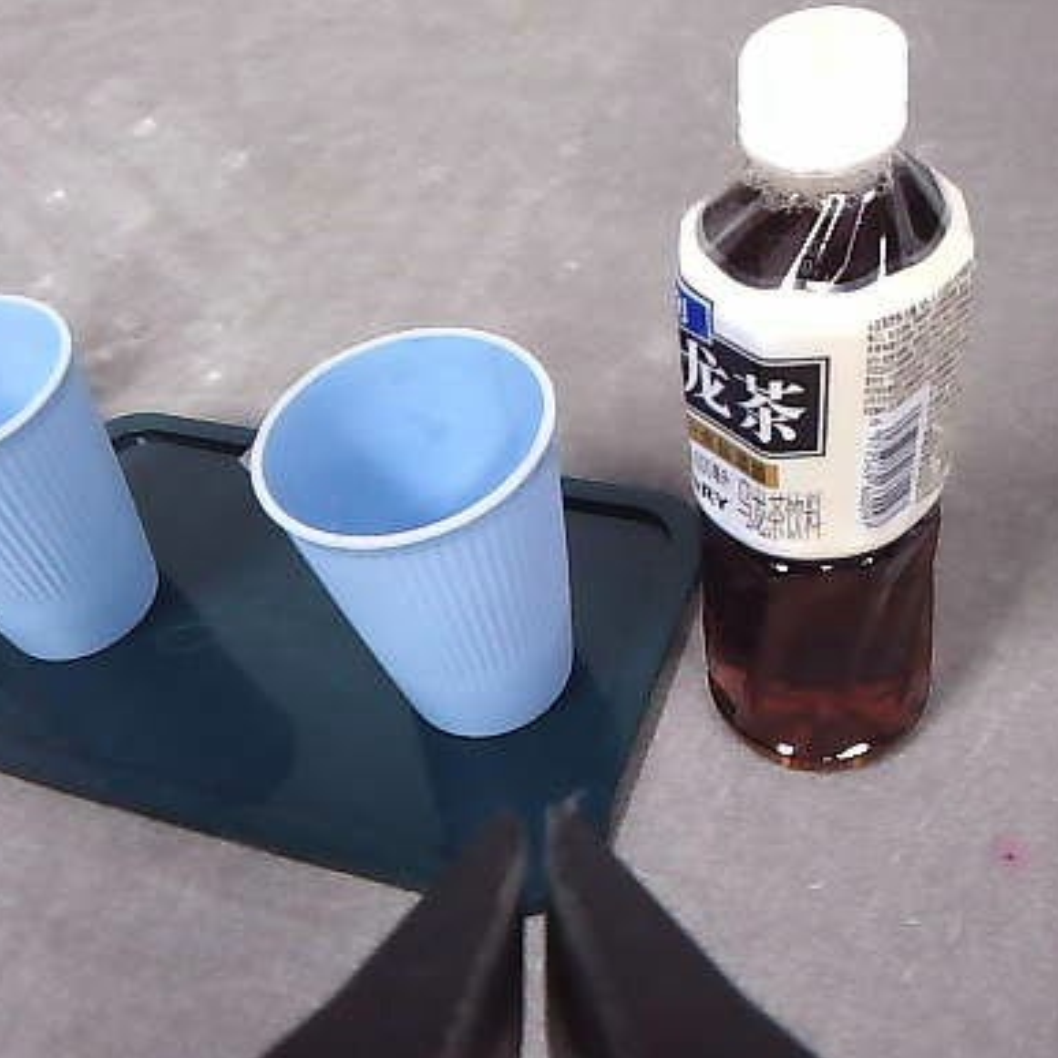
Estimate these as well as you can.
If the robot picked up the bottle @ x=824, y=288, which horizontal direction would it need to carry it to reach the tray @ x=241, y=717?
Answer:
left
Check this for me: is the bottle narrower than 1.6 inches?
Answer:
no
Starting from the tray @ x=241, y=717, which way in the image do you go to reach the bottle: up or down?
Answer:
up
